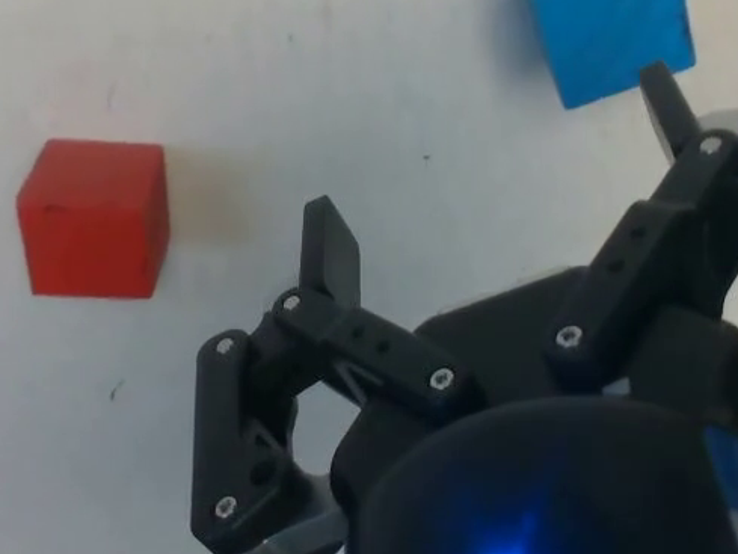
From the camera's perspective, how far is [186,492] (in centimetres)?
54.8

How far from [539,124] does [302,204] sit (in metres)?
0.113

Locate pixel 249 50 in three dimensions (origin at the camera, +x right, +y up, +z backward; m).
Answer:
(-0.049, 0.093, -0.381)

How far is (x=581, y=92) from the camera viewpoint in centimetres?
33.8

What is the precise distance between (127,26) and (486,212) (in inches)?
6.98

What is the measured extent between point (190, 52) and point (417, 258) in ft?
0.471

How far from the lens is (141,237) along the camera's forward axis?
14.79 inches

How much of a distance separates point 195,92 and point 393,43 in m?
0.087

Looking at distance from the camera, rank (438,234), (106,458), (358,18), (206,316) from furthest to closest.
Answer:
1. (106,458)
2. (206,316)
3. (438,234)
4. (358,18)

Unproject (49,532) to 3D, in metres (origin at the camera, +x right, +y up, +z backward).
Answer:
(-0.196, -0.156, -0.568)

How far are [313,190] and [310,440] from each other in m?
0.166

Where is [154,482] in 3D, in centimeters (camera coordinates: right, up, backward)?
(-12.6, -12.1, -54.2)

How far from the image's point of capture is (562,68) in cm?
33.3

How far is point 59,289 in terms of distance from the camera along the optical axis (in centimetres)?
39.1

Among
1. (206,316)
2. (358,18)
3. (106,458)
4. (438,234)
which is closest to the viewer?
(358,18)

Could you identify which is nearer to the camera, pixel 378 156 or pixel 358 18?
pixel 358 18

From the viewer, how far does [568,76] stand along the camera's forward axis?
13.15 inches

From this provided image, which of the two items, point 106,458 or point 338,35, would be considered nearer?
point 338,35

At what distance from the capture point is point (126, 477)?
1.769 ft

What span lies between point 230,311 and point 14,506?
0.205 metres

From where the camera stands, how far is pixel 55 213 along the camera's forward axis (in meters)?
0.368

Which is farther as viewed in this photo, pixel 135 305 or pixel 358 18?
pixel 135 305

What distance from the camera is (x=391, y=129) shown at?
1.322ft
